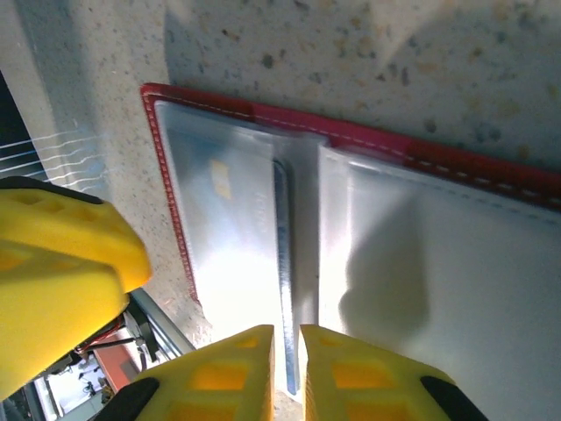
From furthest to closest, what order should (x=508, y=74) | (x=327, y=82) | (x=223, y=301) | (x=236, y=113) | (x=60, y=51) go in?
(x=60, y=51)
(x=223, y=301)
(x=236, y=113)
(x=327, y=82)
(x=508, y=74)

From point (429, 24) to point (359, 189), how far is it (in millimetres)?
30

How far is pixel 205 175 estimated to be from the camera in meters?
0.10

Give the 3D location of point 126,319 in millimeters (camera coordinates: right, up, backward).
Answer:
(-180, -123, -397)

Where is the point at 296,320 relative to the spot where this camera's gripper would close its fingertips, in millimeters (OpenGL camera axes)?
(3, 2, -11)

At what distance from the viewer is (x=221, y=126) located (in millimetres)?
88

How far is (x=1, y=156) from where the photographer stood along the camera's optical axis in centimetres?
52.6

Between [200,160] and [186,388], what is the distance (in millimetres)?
63

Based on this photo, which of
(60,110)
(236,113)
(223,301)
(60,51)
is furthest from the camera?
(60,110)

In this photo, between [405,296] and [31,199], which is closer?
[405,296]

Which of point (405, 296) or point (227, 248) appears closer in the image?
point (405, 296)

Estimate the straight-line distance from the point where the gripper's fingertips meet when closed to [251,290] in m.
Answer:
0.03

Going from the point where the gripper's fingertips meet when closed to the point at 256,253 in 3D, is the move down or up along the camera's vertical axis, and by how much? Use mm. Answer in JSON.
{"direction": "up", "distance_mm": 23}

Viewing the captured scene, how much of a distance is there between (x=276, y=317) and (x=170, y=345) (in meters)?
0.24

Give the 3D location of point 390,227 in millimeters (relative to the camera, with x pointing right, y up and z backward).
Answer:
(21, -3, -66)

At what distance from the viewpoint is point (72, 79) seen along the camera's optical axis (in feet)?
0.70

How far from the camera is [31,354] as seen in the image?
0.09 m

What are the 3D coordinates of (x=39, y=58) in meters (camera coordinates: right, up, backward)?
(-0.183, 0.118, -0.257)

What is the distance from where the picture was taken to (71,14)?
0.17 meters

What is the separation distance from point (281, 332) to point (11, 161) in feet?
2.02

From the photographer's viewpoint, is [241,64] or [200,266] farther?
[200,266]

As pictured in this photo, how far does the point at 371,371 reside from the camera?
0.07m

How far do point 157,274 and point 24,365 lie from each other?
0.15 meters

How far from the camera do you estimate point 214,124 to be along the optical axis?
0.296ft

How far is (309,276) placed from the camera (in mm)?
91

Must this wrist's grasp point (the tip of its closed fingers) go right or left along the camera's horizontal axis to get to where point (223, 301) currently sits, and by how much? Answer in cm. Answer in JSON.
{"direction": "left", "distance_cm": 2.4}

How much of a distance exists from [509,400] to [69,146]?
0.34m
